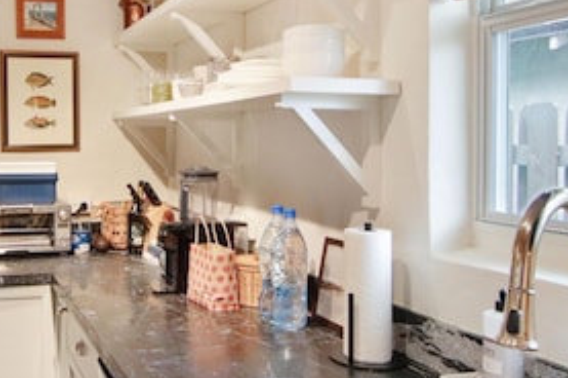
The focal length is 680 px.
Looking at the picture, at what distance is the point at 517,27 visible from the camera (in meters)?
1.51

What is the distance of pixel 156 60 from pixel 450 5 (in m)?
1.96

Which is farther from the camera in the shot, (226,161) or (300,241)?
(226,161)

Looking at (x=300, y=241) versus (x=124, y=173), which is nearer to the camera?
(x=300, y=241)

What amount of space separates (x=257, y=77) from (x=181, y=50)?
4.86 feet

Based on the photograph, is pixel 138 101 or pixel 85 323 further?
pixel 138 101

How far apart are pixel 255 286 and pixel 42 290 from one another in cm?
90

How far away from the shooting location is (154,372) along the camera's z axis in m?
1.51

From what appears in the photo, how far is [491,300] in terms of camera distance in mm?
1458

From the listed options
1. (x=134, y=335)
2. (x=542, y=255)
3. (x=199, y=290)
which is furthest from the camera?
(x=199, y=290)

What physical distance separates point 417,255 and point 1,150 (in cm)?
209

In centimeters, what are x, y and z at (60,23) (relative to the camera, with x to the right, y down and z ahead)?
(-105, -77, 303)

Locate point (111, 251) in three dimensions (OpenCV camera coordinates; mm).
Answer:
(-757, 274, 2936)

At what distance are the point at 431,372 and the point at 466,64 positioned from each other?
678 mm

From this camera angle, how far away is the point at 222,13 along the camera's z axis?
2488 millimetres

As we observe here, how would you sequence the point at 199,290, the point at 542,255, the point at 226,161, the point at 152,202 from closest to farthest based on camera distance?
the point at 542,255 < the point at 199,290 < the point at 226,161 < the point at 152,202

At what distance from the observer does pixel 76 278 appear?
240 cm

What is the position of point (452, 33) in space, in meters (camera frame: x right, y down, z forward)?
(0.37, -0.35, 1.59)

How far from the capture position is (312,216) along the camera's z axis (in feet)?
6.77

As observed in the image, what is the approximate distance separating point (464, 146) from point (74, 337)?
50.0 inches

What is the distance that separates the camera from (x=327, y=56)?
1.60 meters

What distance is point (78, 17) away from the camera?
10.1ft

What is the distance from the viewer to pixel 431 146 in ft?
5.20
